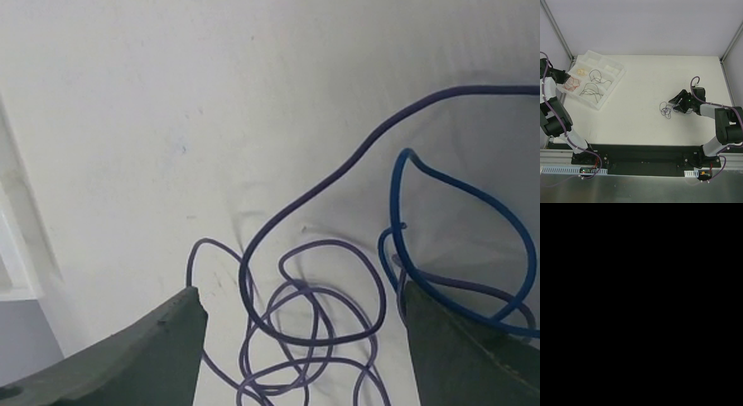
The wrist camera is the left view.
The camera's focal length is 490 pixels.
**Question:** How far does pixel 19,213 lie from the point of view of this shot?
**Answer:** approximately 0.491 m

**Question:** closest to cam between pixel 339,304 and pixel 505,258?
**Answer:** pixel 505,258

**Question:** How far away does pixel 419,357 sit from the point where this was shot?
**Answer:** approximately 0.128 m

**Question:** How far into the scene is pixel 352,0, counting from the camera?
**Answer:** approximately 0.128 m

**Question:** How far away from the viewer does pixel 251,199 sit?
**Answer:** approximately 0.198 m

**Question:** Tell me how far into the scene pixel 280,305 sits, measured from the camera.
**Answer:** approximately 0.209 m

